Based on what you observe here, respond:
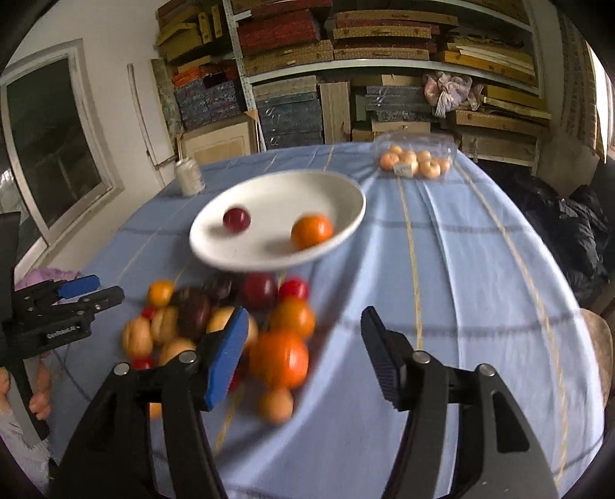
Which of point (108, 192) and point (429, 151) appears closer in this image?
point (429, 151)

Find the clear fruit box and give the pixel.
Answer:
(417,144)

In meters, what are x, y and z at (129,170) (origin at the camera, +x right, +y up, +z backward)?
(-1.138, 0.541, -1.168)

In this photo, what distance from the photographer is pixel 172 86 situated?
126.1 centimetres

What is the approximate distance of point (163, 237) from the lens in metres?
0.409

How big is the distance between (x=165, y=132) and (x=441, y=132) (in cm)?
186.3

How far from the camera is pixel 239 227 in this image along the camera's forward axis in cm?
32.5

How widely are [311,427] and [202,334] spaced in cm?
12.3

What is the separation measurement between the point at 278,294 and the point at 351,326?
0.078 m

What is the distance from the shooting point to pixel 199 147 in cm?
140.8

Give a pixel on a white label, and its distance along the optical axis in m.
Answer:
(404, 169), 0.419 m

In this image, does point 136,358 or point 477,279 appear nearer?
point 136,358

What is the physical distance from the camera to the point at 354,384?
16.8 centimetres

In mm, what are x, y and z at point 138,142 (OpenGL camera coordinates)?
(-1113, 742, -1173)

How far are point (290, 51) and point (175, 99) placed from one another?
0.976 m

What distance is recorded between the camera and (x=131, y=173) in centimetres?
118.4

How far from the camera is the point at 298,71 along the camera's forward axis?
3.489ft

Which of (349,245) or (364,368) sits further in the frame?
(349,245)

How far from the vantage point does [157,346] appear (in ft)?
0.697
